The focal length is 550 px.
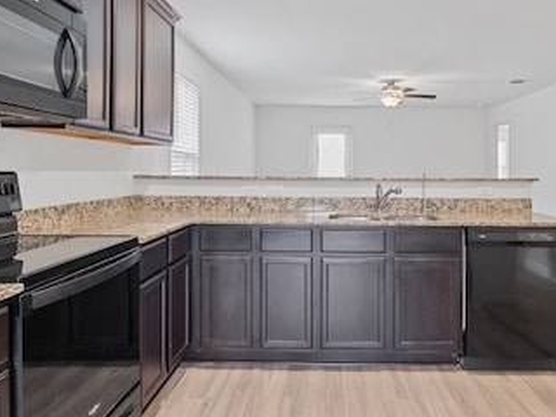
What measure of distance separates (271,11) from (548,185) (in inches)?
219

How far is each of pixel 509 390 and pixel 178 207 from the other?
2.41 metres

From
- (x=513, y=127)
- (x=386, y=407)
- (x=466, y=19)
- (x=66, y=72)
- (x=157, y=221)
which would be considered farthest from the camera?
(x=513, y=127)

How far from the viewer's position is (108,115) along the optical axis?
2799 millimetres

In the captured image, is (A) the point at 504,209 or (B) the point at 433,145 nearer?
(A) the point at 504,209

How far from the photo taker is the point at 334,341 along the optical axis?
3.43m

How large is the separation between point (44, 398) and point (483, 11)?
148 inches

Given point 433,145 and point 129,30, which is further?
point 433,145

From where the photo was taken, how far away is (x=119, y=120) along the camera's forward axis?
116 inches

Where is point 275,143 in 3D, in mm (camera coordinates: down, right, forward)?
(-1240, -33, 10412)

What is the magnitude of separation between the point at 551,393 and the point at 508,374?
309mm

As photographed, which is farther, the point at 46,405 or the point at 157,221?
the point at 157,221

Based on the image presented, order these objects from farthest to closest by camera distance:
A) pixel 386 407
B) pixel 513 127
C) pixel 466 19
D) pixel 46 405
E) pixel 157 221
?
pixel 513 127 → pixel 466 19 → pixel 157 221 → pixel 386 407 → pixel 46 405

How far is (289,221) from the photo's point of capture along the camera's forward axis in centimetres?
346

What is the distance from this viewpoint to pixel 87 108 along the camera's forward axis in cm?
248

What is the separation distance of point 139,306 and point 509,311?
6.98ft

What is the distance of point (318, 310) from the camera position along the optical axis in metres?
3.43

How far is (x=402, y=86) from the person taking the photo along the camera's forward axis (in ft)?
24.8

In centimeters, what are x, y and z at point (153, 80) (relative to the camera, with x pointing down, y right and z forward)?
(-79, -76, 344)

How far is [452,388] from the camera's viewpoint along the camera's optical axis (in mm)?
3085

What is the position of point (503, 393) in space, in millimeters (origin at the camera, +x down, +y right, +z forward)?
(1003, 1229, 3013)

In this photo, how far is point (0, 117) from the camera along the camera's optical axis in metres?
2.17

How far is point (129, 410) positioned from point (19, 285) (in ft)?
3.40
